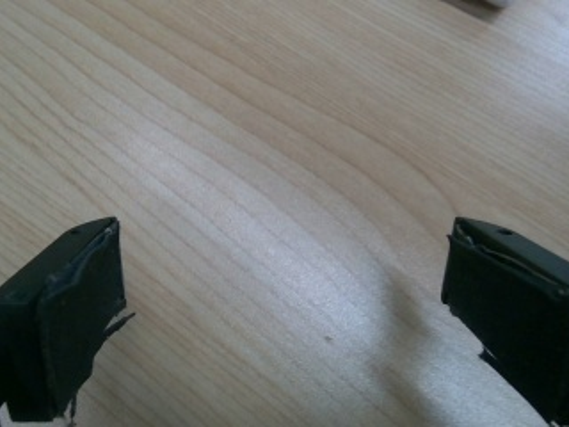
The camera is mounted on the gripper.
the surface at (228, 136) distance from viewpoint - 14.1 centimetres
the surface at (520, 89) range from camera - 15.4 centimetres
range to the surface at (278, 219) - 12.9 centimetres
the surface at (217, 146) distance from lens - 13.9 centimetres
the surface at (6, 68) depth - 15.0 centimetres
